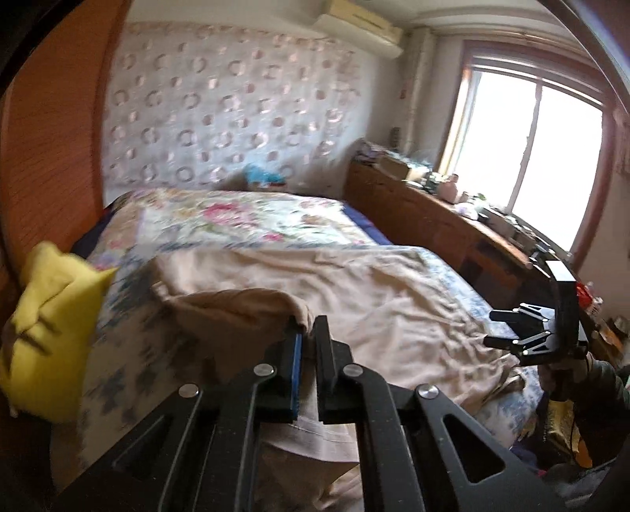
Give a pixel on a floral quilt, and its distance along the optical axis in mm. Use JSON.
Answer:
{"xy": [244, 217], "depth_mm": 1133}

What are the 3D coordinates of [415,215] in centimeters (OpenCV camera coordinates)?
(78.7, -36.5, 165.6)

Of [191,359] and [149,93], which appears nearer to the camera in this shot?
[191,359]

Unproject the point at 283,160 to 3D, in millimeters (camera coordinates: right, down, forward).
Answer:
(-225, -927, 2018)

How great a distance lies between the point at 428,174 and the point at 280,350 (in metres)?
2.16

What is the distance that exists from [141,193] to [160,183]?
79.7 cm

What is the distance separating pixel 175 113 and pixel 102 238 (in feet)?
4.56

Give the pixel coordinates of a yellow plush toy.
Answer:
(47, 331)

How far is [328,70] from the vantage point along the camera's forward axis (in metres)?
1.64

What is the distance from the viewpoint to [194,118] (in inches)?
59.38

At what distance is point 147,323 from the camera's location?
0.716ft

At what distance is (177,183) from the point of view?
1.75 meters

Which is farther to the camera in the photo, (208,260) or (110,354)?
(208,260)

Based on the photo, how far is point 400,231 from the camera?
1794 mm

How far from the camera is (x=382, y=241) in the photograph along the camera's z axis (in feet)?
4.25

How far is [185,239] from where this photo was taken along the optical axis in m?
0.84

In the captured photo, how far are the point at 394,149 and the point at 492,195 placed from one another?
112.5 centimetres

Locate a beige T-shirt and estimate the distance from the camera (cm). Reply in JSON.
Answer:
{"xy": [386, 299], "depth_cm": 35.4}

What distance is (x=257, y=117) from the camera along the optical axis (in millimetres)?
1719

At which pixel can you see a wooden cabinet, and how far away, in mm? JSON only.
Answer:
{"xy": [433, 221], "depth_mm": 1515}

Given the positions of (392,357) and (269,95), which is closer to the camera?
(392,357)
